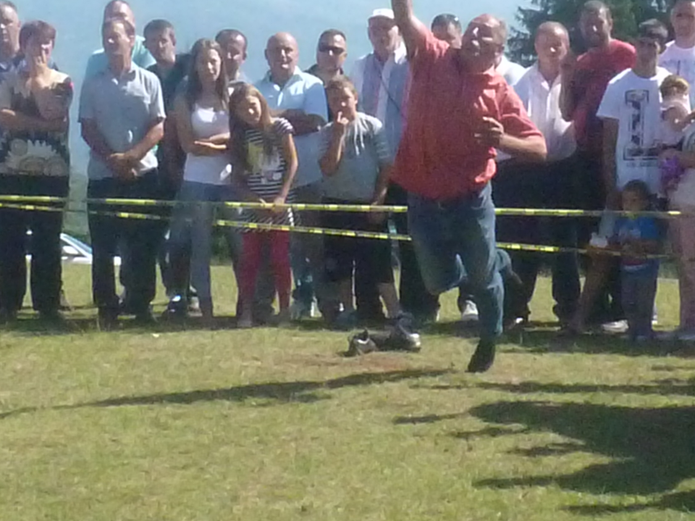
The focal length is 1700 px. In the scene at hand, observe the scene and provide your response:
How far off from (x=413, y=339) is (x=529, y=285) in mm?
2210

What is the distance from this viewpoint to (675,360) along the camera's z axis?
11111 mm

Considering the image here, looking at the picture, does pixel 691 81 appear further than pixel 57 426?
Yes

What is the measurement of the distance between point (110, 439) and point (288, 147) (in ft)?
14.4

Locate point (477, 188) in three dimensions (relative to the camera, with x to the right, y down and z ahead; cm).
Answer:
(73, -40, 955)

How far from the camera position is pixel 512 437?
8325 millimetres

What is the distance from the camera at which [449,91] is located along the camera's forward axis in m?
9.36

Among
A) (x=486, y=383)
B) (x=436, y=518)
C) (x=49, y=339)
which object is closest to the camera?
(x=436, y=518)

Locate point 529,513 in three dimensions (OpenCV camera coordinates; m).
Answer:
(0.74, 1.02, 6.89)

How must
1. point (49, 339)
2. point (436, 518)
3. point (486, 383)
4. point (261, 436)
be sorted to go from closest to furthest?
1. point (436, 518)
2. point (261, 436)
3. point (486, 383)
4. point (49, 339)

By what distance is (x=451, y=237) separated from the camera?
973cm

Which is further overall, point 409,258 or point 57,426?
point 409,258

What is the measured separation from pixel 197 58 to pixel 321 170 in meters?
1.22

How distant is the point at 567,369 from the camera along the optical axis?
415 inches

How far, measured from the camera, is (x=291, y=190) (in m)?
12.7

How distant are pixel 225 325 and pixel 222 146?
4.33 feet

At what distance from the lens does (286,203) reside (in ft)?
40.8

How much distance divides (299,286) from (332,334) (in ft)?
5.13

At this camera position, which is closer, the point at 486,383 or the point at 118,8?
the point at 486,383

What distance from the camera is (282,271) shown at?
12521 mm

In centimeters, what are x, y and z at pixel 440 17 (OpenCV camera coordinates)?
(71, -185, 1289)

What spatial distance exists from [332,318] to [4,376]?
3.25 meters

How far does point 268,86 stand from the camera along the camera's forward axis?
42.5 feet
